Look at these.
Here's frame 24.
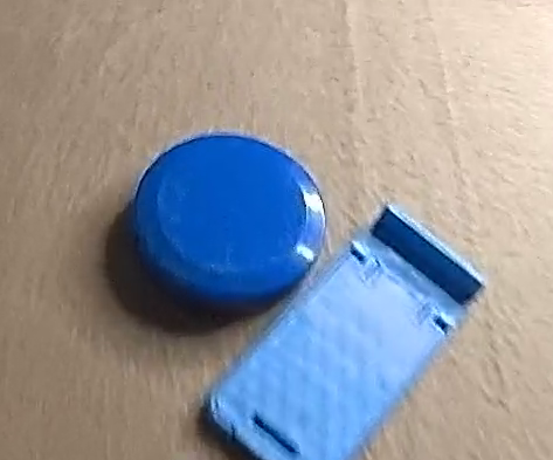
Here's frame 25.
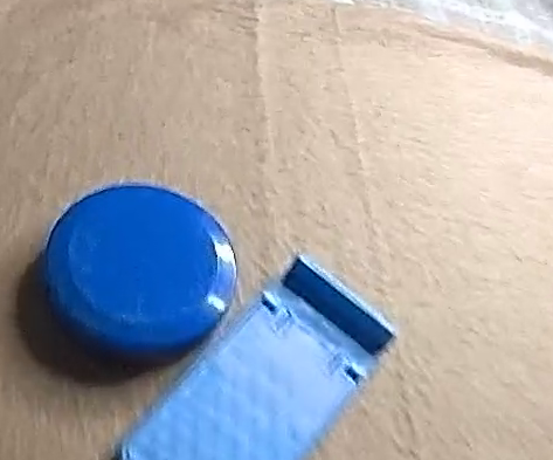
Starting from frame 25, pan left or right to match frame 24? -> left
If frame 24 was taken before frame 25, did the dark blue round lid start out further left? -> no
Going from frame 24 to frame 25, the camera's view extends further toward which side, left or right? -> right
